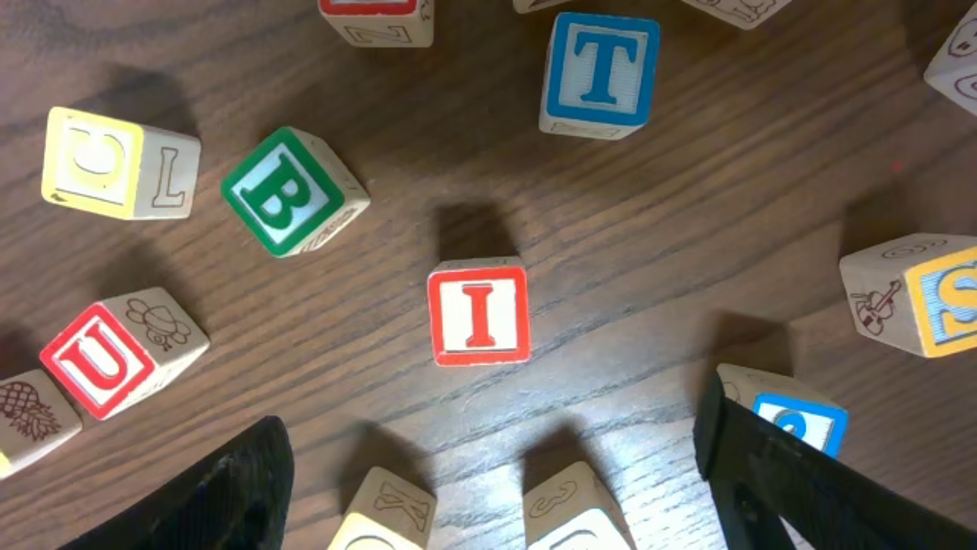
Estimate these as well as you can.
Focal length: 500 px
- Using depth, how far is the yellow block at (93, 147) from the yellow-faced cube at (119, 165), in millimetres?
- I'd say 9 millimetres.
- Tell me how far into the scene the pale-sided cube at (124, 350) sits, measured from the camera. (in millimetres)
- It's roughly 160 millimetres from the lens.
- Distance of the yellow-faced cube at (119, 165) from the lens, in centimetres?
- Roughly 15.1 centimetres from the viewpoint.
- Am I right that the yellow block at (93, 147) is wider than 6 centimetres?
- No
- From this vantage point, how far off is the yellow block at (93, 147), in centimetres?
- The camera is 15.0 centimetres from the yellow block at (93, 147).
